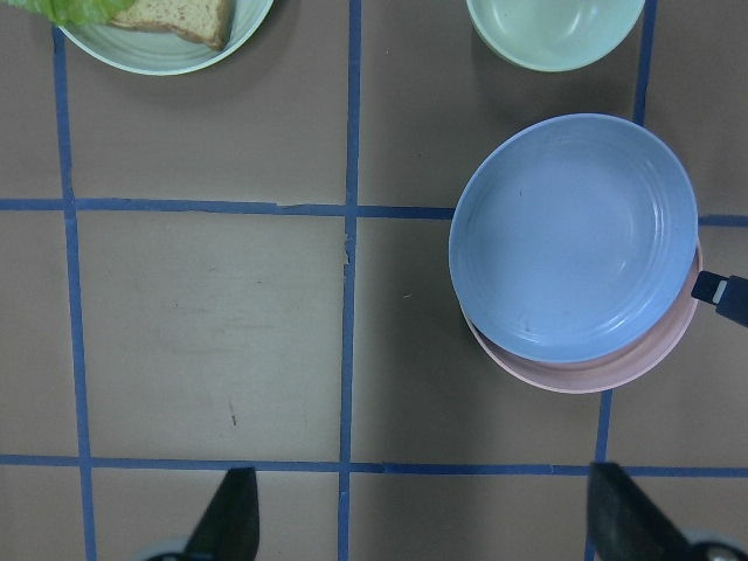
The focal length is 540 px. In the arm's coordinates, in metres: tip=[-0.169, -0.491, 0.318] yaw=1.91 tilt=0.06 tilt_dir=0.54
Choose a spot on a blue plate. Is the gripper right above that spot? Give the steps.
Blue plate: at (575, 224)
Going straight down, the gripper lands at: (386, 285)
Gap right in the image ≈ 0.164 m
Gap up in the image ≈ 0.054 m
Image right, in the arm's axes = (cos(yaw), sin(yaw)) = (cos(1.91), sin(1.91)) = (-0.333, 0.943)
Image up, in the arm's axes = (-sin(yaw), cos(yaw)) = (-0.943, -0.333)
Move = gap right × image right + gap up × image up = 0.164 × (-0.333, 0.943) + 0.054 × (-0.943, -0.333) = (-0.106, 0.137) m
Target = tip + move = (-0.169, -0.491) + (-0.106, 0.137) = (-0.275, -0.354) m
Length of the move = √((-0.106)² + 0.137²) = 0.173 m
Lined up (within 0.02 m)? 0.173 ≥ 0.02, so no
